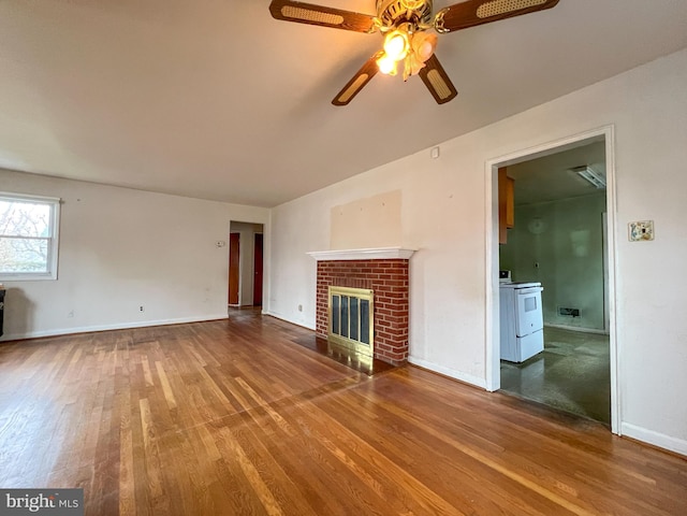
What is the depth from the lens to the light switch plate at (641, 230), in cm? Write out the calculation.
Edge pixels: (628, 230), (654, 230)
Actual span across the view ≈ 16.9 cm
Span in pixels = 654 − 628 = 26 px
Focal length ≈ 280 px
Depth = focal length × actual span / span in pixels = 280 × 16.9 / 26 = 182.0 cm
